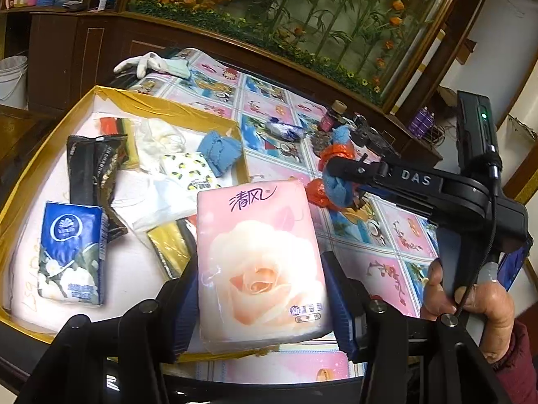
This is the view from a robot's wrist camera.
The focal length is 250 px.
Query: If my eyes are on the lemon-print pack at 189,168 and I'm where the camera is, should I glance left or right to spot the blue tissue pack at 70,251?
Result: Left
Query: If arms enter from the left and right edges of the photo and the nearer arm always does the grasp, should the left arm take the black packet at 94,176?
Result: Yes
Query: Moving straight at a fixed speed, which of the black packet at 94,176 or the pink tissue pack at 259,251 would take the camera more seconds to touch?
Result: The black packet
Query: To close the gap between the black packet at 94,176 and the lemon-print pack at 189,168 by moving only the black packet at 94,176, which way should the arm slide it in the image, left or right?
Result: Right
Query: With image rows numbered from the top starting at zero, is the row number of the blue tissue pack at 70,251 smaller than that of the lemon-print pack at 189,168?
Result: No
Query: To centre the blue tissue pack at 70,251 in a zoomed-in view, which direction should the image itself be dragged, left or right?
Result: Right
